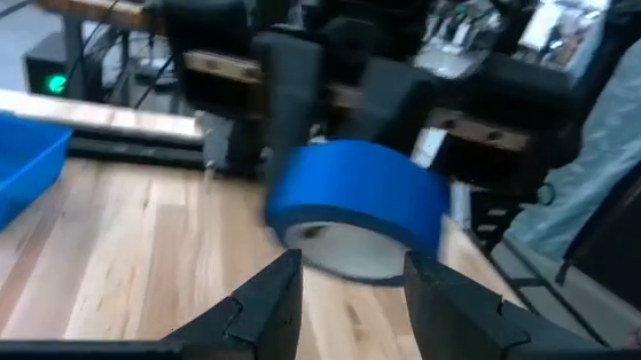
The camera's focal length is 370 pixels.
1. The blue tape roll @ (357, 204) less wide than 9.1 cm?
Yes.
